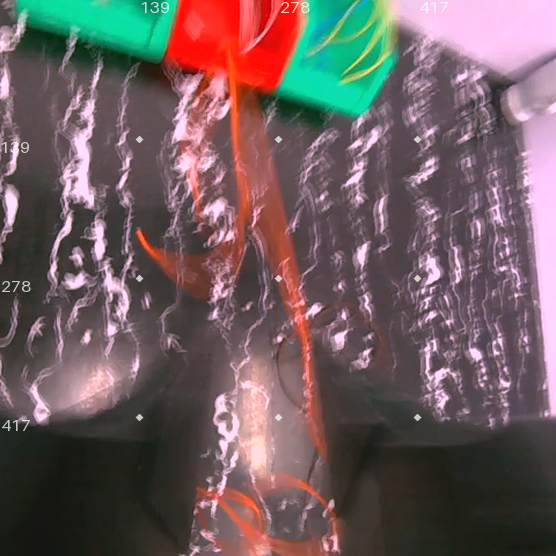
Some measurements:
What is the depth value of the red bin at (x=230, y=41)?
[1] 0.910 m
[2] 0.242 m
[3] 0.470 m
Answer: [3] 0.470 m
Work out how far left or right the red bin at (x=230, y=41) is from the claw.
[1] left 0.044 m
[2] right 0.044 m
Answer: [1] left 0.044 m
